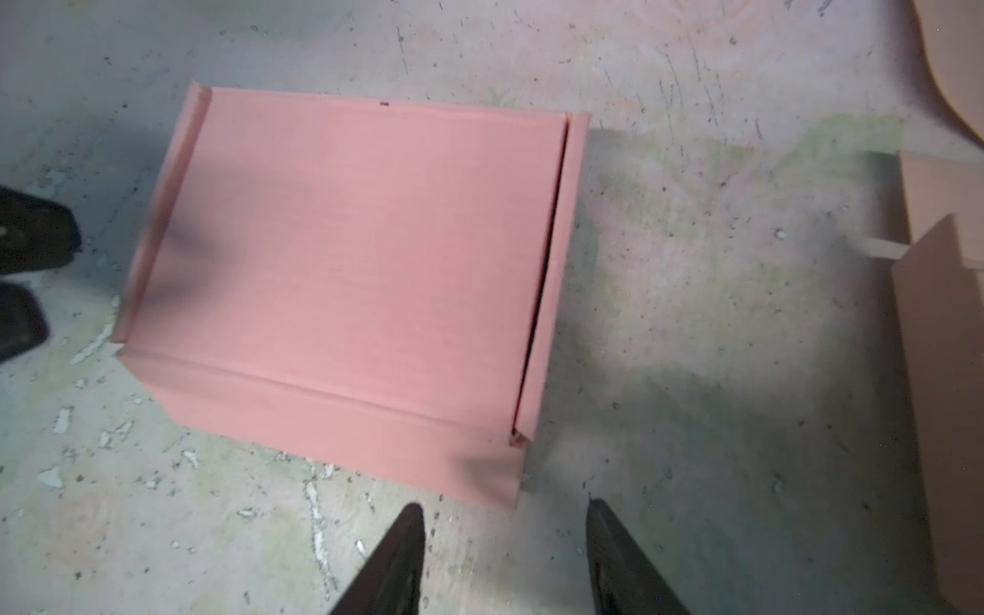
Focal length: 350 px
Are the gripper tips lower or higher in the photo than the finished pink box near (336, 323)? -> lower
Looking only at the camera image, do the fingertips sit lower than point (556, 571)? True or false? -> false
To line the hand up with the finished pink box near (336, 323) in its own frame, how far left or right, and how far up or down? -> 5.2 cm to the left / 3.6 cm up
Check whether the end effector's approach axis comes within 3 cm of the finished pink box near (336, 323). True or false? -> false
